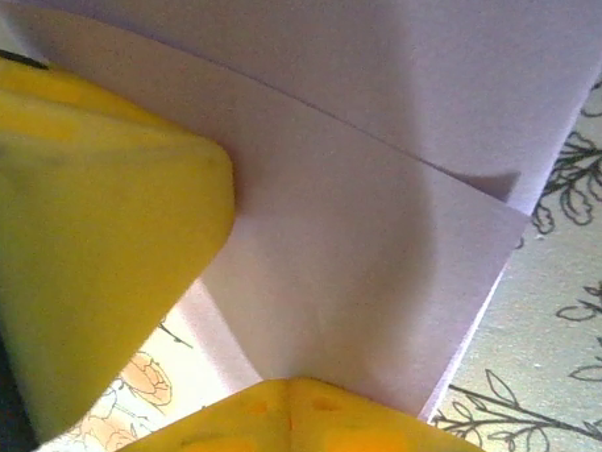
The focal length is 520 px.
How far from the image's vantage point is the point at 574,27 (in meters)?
0.049

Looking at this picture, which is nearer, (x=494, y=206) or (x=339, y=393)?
(x=494, y=206)

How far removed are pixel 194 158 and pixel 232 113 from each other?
0.010 m

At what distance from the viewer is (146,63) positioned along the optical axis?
7.8 centimetres

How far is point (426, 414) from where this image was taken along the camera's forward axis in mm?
80

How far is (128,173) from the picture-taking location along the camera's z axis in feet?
0.188

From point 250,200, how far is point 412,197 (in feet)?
0.082

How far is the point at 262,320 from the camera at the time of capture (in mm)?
90

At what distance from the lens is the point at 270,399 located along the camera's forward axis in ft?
0.267

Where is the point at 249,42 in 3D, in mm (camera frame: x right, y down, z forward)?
(-7, -25, 69)

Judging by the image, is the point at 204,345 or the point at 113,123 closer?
the point at 113,123

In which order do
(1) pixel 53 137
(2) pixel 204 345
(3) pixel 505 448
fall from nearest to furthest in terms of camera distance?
1. (1) pixel 53 137
2. (3) pixel 505 448
3. (2) pixel 204 345

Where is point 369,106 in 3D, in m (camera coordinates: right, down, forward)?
(0.008, -0.015, 0.064)

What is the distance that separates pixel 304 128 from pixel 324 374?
0.042 metres

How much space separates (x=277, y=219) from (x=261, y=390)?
0.095 ft

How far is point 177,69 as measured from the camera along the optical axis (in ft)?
0.248

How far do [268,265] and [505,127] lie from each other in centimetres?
4.2

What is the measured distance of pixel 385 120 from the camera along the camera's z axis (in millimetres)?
63

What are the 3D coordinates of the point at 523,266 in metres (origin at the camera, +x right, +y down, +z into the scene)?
(0.026, 0.005, 0.062)

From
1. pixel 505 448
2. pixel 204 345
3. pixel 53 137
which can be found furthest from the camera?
pixel 204 345

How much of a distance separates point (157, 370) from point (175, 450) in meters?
0.052

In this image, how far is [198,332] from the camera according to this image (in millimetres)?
103
